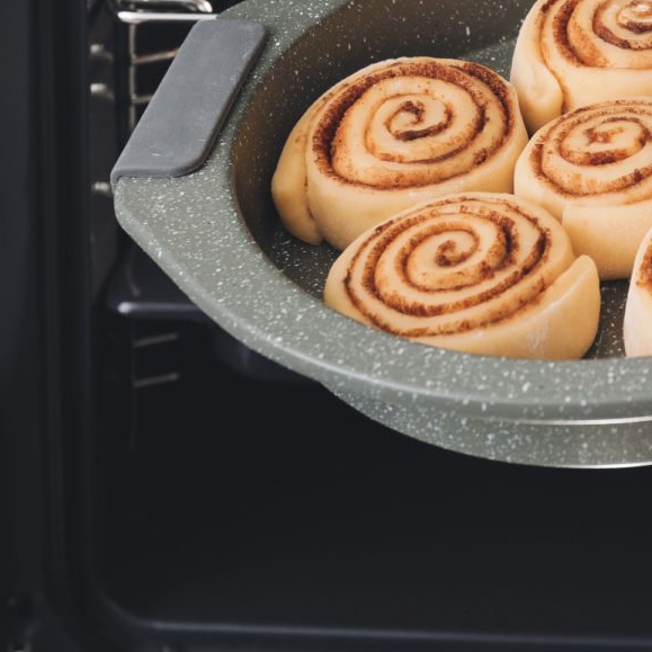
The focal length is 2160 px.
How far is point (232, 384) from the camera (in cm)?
82.5
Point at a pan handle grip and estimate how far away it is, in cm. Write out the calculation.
Position in the image: (191, 101)
Edge pixels: (140, 178), (244, 21)
Size in the image = sqrt((244 - 140)^2 + (178 - 21)^2) = 188 px
Physical size: about 5.5 cm
Depth = focal length * physical size / size in the image = 2160 * 5.5 / 188 = 63.2 cm
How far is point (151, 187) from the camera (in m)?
0.61
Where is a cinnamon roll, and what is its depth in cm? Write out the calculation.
Position in the image: (472, 278)
Edge pixels: (336, 265), (598, 294)
Size in the image = sqrt((598 - 336)^2 + (294 - 265)^2) = 264 px
Physical size: about 7.6 cm
Depth = focal length * physical size / size in the image = 2160 * 7.6 / 264 = 62.2 cm
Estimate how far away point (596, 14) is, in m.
0.70
